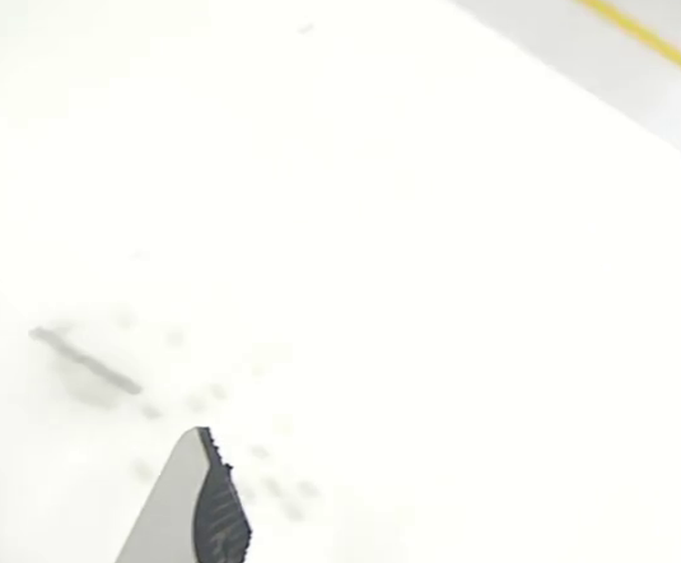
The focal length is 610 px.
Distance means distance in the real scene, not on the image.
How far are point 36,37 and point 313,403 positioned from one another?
25.2cm

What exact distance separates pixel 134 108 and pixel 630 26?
2.005 meters

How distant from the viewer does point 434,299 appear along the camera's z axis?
28.6 centimetres

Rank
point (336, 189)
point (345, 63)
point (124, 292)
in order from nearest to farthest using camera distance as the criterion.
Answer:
point (124, 292) → point (336, 189) → point (345, 63)

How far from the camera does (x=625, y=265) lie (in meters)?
0.309

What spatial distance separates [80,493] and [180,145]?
0.174 metres

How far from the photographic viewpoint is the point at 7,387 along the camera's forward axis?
0.249m

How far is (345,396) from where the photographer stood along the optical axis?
254 millimetres

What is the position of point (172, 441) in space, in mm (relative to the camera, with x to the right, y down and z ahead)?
(-62, 59, 239)

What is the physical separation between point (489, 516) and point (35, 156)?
260mm

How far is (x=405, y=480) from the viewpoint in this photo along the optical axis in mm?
234

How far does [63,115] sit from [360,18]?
184 millimetres

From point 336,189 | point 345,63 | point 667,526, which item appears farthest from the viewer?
point 345,63

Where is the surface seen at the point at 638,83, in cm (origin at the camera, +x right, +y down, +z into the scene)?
(85.8, -59.0, 172.7)

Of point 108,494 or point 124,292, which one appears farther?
point 124,292

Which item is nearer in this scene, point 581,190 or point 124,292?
point 124,292

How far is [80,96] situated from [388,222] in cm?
16.4

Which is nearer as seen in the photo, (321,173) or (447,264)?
(447,264)

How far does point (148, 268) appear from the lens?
285 mm

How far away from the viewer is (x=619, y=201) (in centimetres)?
33.7

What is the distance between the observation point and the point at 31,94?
0.342m

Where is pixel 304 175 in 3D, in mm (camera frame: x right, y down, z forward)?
(-15, -53, 325)

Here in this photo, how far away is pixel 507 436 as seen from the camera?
247 millimetres
